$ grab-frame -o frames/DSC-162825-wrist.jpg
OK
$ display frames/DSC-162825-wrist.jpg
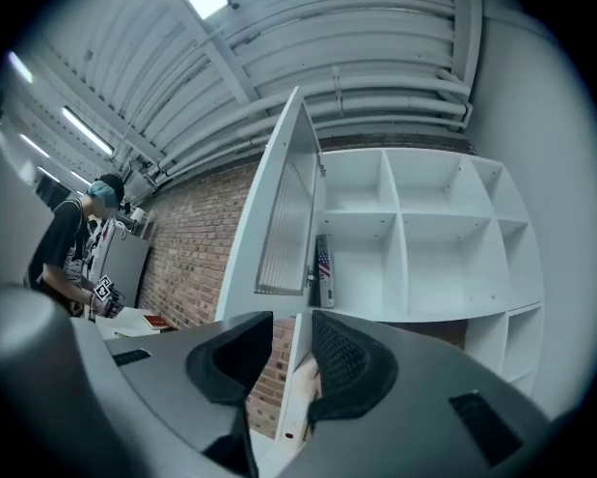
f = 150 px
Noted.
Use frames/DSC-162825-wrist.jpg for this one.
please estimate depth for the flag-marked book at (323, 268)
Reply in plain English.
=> The distance between the lens and the flag-marked book at (323, 268) is 482 millimetres.
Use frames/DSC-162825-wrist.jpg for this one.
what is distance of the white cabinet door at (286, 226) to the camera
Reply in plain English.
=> Seen from the camera, the white cabinet door at (286, 226) lies at a depth of 286 millimetres.
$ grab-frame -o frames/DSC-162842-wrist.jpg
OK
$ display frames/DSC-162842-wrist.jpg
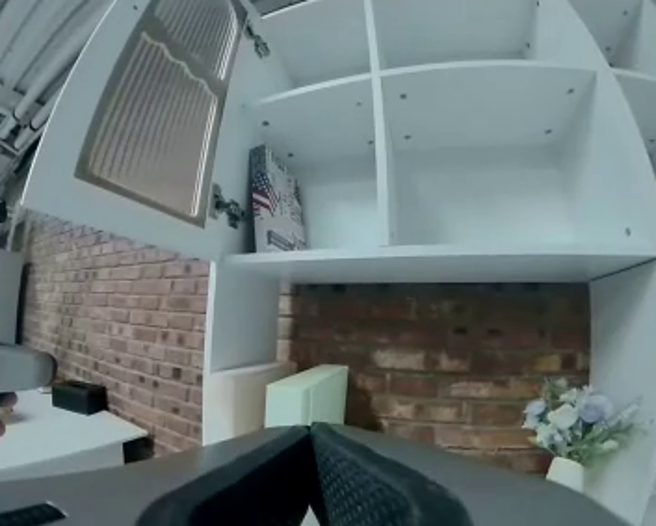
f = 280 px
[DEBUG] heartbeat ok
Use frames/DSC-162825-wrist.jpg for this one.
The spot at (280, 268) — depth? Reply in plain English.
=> The camera is separated from the spot at (280, 268) by 259 millimetres.
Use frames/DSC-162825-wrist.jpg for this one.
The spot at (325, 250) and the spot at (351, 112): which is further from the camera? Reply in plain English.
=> Between the spot at (325, 250) and the spot at (351, 112), the one lying at greater depth is the spot at (351, 112).
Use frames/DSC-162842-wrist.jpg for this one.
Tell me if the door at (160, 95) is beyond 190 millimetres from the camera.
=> Yes.
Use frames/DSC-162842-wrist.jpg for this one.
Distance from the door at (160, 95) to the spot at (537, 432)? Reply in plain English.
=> The Euclidean distance from the spot at (537, 432) to the door at (160, 95) measures 793 millimetres.
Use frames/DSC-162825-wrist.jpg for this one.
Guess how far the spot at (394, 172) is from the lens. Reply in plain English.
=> Seen from the camera, the spot at (394, 172) lies at a depth of 596 millimetres.
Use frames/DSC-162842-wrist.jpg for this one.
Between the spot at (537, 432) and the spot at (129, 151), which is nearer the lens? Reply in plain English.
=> Weighing the spot at (129, 151) against the spot at (537, 432) for camera distance, the nearer is the spot at (129, 151).
